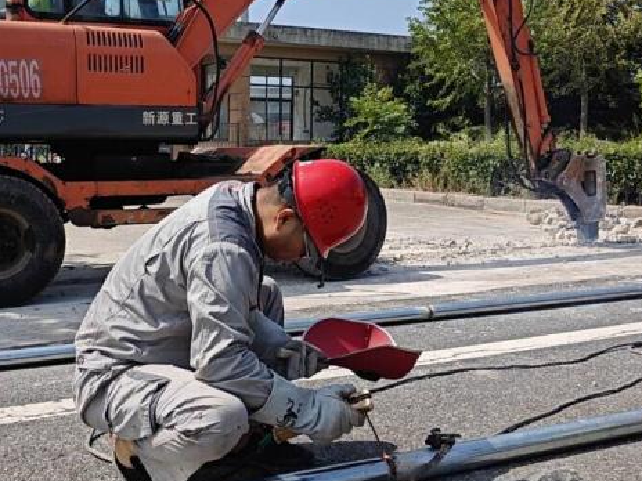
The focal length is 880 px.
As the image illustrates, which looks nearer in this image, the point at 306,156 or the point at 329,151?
the point at 306,156

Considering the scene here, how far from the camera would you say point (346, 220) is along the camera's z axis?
3.03 metres

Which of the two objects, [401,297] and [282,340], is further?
[401,297]

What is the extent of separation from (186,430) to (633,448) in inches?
76.0

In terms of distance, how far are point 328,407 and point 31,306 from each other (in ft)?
15.7

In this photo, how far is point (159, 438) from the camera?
2.91 m

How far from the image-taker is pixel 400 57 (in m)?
28.4

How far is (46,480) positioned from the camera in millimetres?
3240

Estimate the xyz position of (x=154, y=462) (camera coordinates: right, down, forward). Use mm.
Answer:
(-570, 759, 2980)

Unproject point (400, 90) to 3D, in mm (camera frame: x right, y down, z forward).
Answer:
(2489, -4742, 27875)

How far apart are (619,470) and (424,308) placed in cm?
292

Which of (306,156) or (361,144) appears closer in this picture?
(306,156)

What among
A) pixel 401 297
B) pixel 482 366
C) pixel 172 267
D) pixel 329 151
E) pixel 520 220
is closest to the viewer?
pixel 172 267

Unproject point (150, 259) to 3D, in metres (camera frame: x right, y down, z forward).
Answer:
(-0.59, 0.07, 3.01)

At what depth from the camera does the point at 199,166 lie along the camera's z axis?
885 centimetres

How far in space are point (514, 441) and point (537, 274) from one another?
219 inches

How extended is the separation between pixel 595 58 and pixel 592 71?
776 mm

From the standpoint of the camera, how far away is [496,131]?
24.5m

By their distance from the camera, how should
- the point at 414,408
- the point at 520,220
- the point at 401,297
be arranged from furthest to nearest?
the point at 520,220, the point at 401,297, the point at 414,408

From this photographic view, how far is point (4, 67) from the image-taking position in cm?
722

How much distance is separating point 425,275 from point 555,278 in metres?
1.22

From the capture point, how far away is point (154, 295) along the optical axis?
9.94ft

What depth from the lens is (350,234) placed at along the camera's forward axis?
10.1ft
